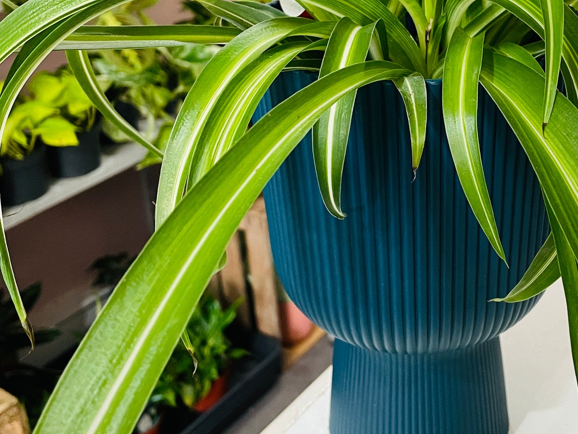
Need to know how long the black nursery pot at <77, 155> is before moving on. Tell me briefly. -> Around 11 cm long.
